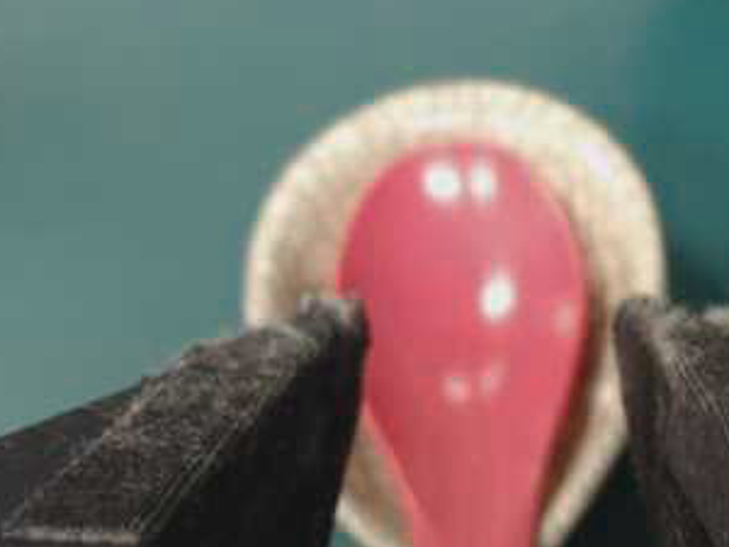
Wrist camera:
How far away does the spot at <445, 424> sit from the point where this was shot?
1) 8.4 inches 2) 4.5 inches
1
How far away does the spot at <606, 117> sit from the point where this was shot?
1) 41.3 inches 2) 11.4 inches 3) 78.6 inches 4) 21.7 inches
2
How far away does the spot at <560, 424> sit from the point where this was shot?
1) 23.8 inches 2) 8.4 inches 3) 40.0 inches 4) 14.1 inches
2
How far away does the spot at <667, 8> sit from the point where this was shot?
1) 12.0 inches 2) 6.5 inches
1
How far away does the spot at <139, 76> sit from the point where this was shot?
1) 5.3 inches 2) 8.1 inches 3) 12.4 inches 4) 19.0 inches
3
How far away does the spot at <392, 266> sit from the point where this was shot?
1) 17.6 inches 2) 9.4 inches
2
